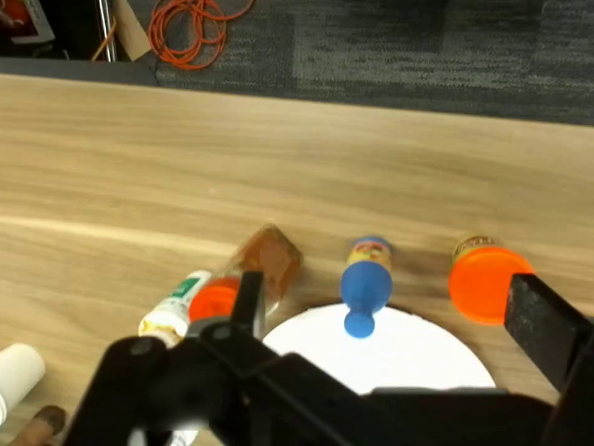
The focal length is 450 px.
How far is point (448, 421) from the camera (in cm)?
8.7
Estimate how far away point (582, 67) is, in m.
1.192
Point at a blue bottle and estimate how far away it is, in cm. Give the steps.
Pixel: (366, 282)
Endpoints: (341, 287), (391, 287)
Span in the image = 391 − 341 = 50 px
Real span ≈ 3.1 cm
Distance from the camera = focal length × real span / span in the image = 450 × 3.1 / 50 = 27.9 cm
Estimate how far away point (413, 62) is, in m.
1.272
